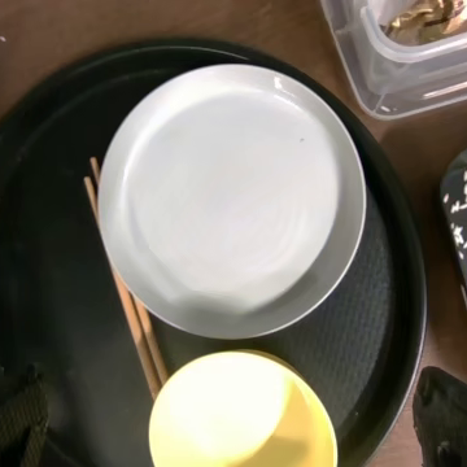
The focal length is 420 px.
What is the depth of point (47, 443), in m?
0.34
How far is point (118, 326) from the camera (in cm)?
32.7
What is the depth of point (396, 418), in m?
0.27
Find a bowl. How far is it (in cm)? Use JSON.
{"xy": [239, 414], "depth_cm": 30.3}
